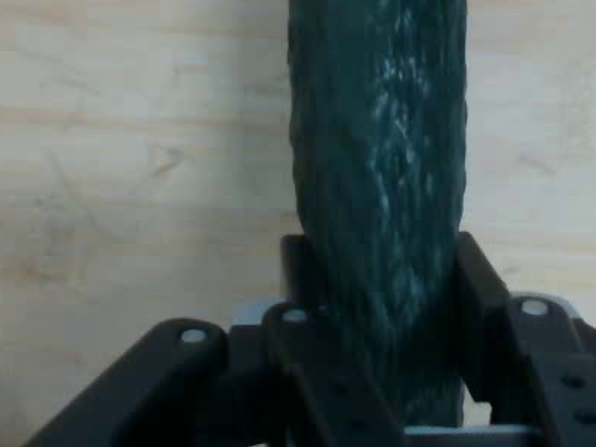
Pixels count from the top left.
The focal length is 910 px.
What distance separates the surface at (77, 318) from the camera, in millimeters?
approximately 230 mm
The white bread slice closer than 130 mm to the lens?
not visible
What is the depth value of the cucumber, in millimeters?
approximately 165 mm
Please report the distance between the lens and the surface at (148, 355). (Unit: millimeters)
approximately 138 mm
